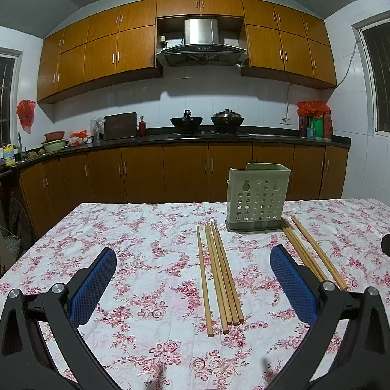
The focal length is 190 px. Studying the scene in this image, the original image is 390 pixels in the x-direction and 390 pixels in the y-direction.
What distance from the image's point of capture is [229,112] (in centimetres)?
156.5

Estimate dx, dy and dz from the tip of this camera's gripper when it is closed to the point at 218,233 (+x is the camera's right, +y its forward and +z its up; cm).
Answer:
(5.2, 26.4, -4.8)

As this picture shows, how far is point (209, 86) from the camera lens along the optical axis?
1.81 meters

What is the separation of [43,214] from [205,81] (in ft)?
7.09

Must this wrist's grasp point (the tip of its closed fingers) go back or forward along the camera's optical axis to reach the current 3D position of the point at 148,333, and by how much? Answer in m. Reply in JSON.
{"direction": "forward", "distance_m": 0.047}

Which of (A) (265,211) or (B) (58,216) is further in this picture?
(B) (58,216)

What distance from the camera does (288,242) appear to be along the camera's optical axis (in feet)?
1.15

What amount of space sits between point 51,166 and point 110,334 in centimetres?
185.1

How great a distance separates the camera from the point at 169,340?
169 mm

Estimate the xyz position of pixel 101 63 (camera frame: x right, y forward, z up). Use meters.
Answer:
(-0.965, 1.370, 1.356)

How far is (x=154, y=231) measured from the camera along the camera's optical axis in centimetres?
41.2

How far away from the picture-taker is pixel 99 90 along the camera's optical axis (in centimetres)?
180.6

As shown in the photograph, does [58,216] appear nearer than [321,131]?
Yes

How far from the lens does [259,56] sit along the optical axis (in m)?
1.36

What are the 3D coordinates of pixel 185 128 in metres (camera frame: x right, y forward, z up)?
(-0.084, 1.646, 0.617)

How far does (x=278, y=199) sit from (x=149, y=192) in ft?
4.56

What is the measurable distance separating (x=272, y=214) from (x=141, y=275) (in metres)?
0.30

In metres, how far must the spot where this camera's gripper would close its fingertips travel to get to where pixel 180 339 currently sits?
0.14

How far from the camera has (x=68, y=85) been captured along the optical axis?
56.30 inches

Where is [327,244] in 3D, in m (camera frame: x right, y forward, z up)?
(0.291, 0.319, -0.109)

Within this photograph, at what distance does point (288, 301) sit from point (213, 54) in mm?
1920

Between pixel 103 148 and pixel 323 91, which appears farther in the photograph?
pixel 323 91

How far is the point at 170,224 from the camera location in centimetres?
44.4

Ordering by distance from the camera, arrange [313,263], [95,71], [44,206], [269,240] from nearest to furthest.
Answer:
[313,263] < [269,240] < [44,206] < [95,71]

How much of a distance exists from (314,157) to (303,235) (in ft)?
4.98

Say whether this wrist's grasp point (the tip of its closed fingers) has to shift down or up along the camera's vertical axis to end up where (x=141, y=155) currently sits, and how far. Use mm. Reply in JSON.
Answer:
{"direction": "up", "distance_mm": 375}

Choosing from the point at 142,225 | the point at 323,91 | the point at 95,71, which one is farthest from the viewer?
the point at 323,91
